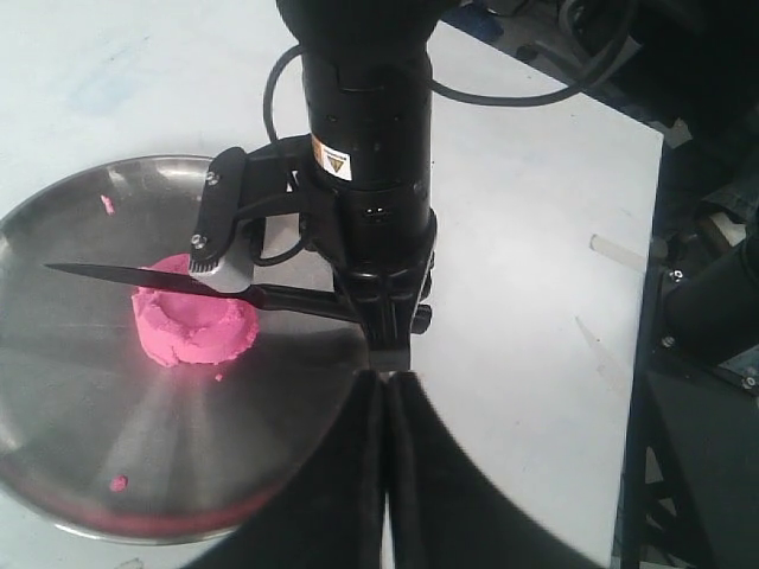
<question>Which side should I shove the pink dough from, left or right, so it slides out of the frame across the closer side edge?</question>
<answer>Right</answer>
<question>For someone behind the camera facing the same way, is the pink dough on their left-hand side?</question>
<answer>Yes</answer>
<question>Which way should the gripper drift, left or right, to steer clear of the steel plate at [71, 415]?</question>
<answer>Right</answer>
